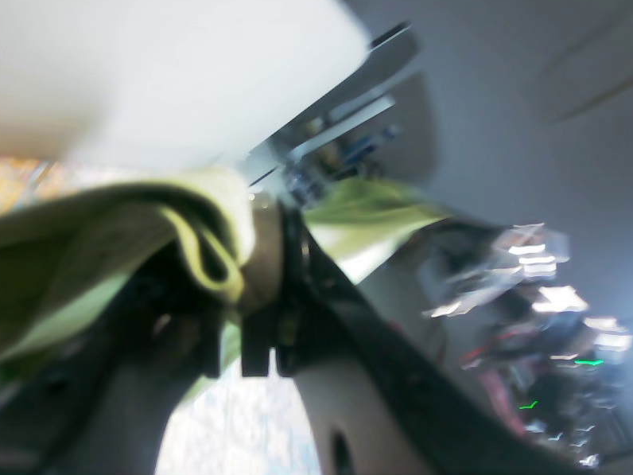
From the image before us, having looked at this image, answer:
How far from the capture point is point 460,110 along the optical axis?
7.048 feet

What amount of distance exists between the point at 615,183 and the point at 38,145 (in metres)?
2.23

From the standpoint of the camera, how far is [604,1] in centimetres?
198.3

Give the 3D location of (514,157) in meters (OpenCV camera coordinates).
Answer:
(0.879, -0.362, 2.130)

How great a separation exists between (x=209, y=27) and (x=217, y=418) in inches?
23.16

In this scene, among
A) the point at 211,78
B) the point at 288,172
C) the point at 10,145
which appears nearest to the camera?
the point at 10,145

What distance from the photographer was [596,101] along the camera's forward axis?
6.703 ft

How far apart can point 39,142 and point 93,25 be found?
212 mm

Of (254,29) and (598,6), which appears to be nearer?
(254,29)

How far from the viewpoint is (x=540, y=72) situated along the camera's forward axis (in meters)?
2.07

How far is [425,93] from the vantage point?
2.17 m

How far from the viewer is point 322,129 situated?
1.68m

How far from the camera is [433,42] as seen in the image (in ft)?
6.99

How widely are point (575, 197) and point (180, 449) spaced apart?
205.9 cm

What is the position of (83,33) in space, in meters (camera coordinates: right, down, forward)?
(-0.264, -0.232, 0.461)

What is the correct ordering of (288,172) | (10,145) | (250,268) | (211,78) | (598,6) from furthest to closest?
(598,6) > (288,172) > (211,78) > (10,145) > (250,268)

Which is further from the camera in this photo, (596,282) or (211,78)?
(596,282)

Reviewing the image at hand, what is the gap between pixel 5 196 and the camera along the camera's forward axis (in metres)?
0.54

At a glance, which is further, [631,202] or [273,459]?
[631,202]

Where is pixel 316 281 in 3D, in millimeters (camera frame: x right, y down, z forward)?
(0, 9, 90)

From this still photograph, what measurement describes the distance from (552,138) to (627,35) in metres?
0.47

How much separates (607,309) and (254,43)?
6.855 ft

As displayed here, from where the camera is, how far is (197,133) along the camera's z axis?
2.584 feet
